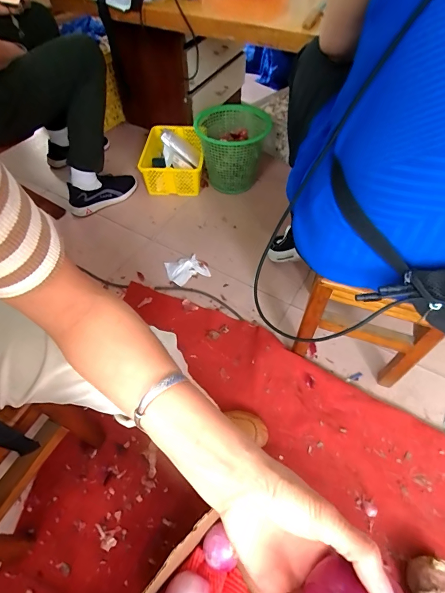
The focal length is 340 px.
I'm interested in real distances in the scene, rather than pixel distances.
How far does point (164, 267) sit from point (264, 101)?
0.824 m

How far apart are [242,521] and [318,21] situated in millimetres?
1065

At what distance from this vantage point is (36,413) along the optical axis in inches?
19.69

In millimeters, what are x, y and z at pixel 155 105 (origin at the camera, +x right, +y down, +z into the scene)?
(-277, -788, 1387)

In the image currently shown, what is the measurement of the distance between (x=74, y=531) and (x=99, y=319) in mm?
561

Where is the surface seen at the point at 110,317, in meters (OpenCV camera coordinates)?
(-0.100, 0.019, 0.301)

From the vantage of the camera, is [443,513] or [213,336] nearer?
[443,513]

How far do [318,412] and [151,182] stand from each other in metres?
0.905

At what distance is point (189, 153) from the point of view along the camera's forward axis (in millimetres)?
1260

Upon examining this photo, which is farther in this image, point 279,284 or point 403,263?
point 279,284

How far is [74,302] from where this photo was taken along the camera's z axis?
0.965ft

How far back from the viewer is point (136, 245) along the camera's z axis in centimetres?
108.0

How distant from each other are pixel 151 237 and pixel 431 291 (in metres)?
0.858

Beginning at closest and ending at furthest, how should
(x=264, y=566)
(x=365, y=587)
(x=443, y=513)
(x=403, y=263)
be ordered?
(x=365, y=587) → (x=264, y=566) → (x=403, y=263) → (x=443, y=513)

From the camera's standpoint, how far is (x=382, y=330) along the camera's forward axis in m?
0.665

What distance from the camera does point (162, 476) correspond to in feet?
2.220

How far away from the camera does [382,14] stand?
454 mm

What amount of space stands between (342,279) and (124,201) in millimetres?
872

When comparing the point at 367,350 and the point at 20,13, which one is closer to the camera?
the point at 367,350

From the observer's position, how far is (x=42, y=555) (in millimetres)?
609

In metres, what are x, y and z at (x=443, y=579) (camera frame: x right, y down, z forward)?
(0.351, 0.451, 0.534)

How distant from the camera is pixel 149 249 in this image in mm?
1069

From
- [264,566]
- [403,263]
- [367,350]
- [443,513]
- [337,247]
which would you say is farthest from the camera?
[367,350]
